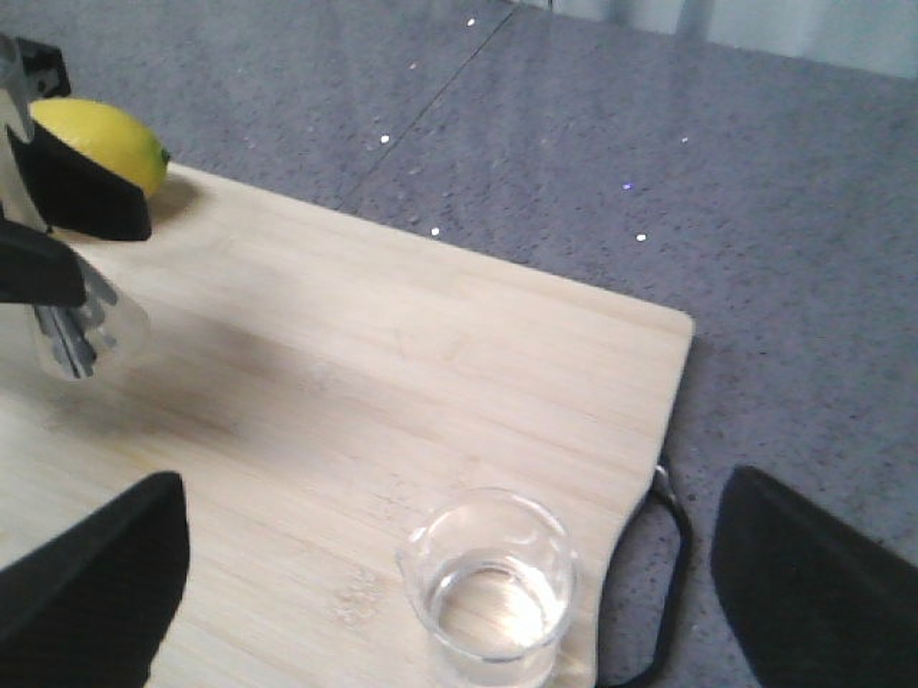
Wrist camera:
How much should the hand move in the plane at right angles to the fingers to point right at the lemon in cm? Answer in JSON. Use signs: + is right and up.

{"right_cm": -17.7, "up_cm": 4.1}

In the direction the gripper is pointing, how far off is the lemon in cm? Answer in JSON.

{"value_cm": 26.0}

